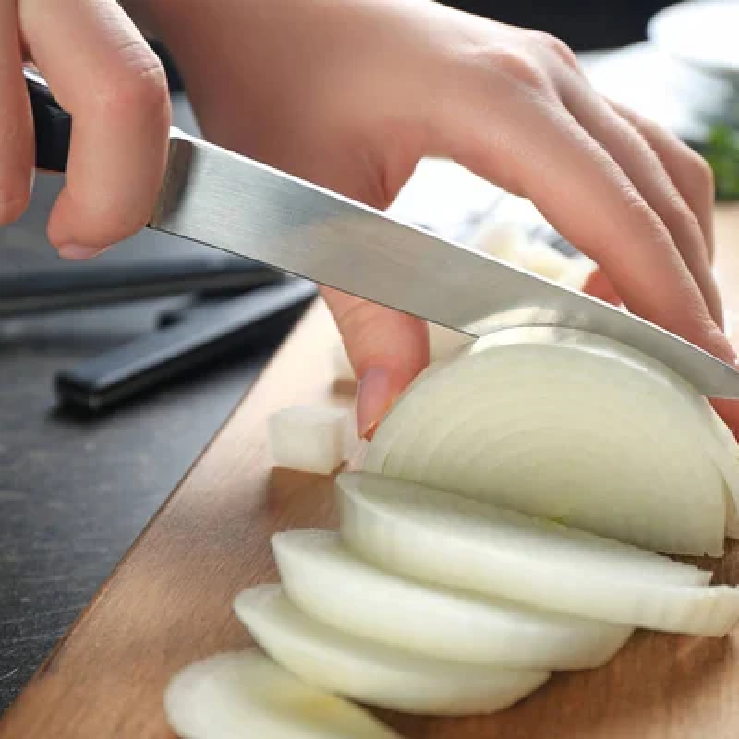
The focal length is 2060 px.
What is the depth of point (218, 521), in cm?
45.9
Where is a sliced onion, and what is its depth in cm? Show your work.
Pixel: (527, 558)
Opposite edges: (342, 510), (738, 617)
Size in the image = sqrt((738 - 342)^2 + (617 - 510)^2) = 410 px
Real size: about 8.1 cm
Distance from the camera = focal length * real size / size in the image = 2060 * 8.1 / 410 = 40.7 cm
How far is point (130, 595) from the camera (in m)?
0.430
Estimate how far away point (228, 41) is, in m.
0.513
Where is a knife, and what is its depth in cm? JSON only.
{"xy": [368, 250], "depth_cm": 43.6}
